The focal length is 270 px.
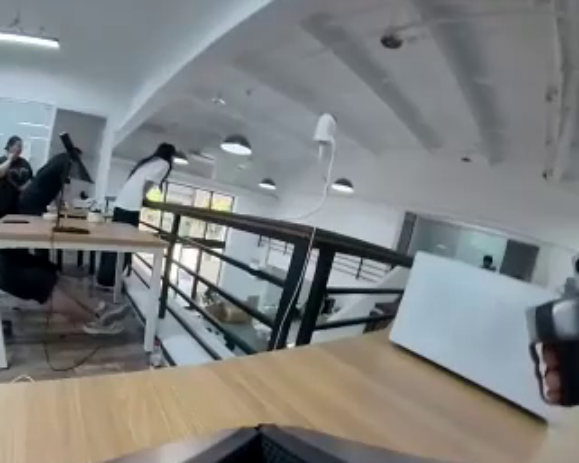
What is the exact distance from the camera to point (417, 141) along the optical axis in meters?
5.935

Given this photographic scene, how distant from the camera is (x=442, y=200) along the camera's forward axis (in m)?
6.052

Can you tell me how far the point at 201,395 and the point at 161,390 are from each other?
5.3 centimetres

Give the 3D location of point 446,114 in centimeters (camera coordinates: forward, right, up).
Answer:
(466.6, 282.5, 218.5)

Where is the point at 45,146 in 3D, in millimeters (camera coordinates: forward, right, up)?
(3334, -3709, 1538)

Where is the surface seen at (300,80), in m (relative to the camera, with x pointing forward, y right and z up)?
(4.717, 0.232, 2.685)

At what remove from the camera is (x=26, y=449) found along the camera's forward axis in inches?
4.86

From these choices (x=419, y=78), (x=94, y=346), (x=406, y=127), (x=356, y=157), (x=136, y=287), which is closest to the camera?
(x=94, y=346)

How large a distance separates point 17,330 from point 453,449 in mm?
2290

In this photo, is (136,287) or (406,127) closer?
(136,287)

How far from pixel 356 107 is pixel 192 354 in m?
5.277

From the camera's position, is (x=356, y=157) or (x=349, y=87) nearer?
(x=349, y=87)

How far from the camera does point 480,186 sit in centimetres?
555.7

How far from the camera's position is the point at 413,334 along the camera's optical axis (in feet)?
2.084

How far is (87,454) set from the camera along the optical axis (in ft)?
0.493

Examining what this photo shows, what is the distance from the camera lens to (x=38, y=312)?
1540 millimetres

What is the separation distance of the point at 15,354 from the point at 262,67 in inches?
198.92

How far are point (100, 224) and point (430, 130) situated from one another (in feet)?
19.903

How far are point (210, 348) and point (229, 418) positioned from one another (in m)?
1.328

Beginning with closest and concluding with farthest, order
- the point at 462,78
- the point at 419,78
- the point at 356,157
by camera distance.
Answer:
the point at 462,78, the point at 419,78, the point at 356,157

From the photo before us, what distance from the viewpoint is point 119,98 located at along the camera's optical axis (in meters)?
4.150

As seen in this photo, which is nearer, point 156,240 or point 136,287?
point 156,240

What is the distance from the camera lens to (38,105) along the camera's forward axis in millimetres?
3186
